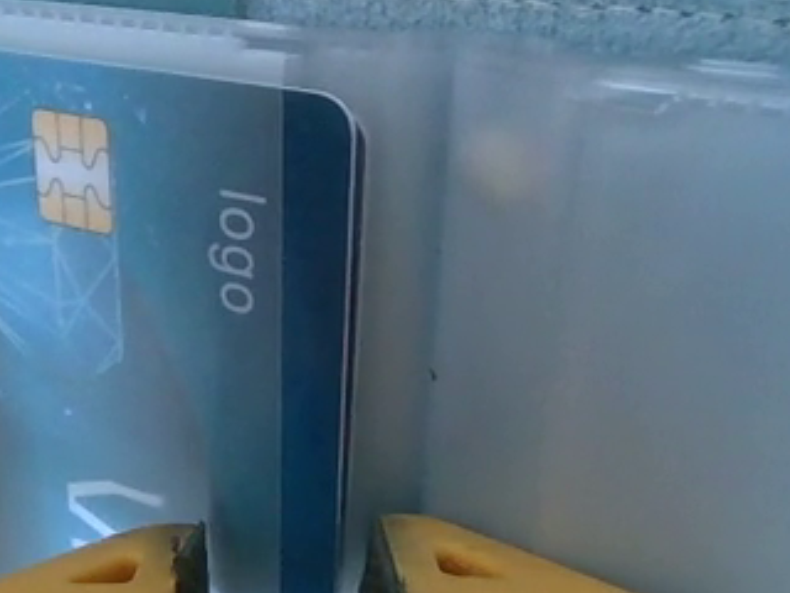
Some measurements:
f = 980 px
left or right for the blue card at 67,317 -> left
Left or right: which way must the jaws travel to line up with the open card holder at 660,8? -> right
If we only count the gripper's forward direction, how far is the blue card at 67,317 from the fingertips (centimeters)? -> 1.3
